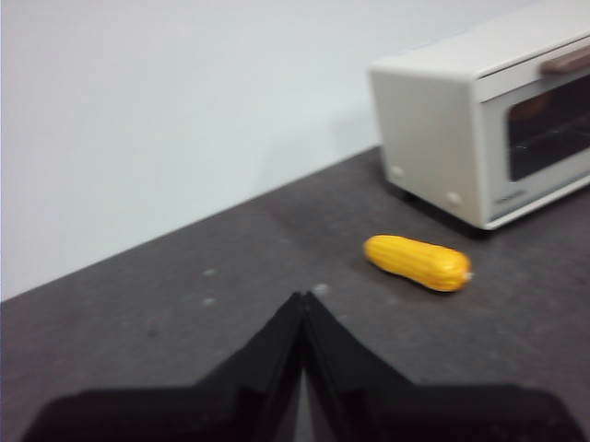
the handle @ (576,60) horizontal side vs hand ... right
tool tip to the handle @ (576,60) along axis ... 0.319 m
